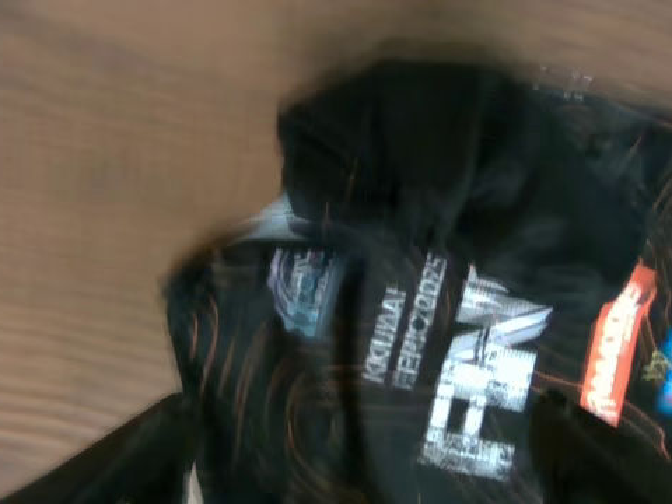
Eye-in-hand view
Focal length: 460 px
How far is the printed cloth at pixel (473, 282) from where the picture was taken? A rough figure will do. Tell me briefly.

Roughly 26 cm from the viewpoint.

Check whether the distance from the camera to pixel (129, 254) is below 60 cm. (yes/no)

Yes.

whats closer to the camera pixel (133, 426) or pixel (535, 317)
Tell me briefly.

Pixel (133, 426) sits closer.

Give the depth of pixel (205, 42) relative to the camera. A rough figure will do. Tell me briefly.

Roughly 26 cm from the viewpoint.

